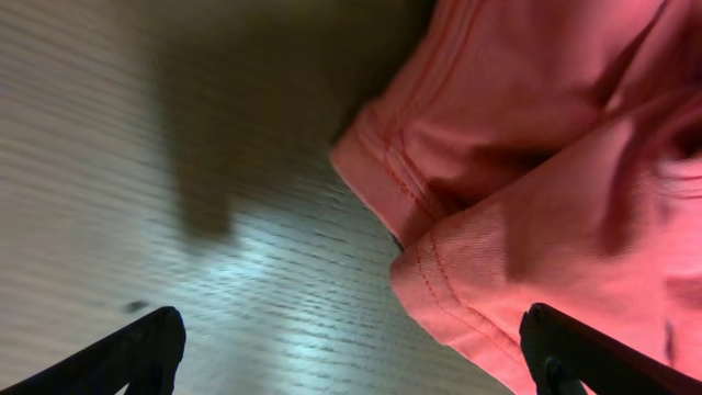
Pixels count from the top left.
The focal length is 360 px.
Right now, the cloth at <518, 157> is eight centimetres from the gripper tips.
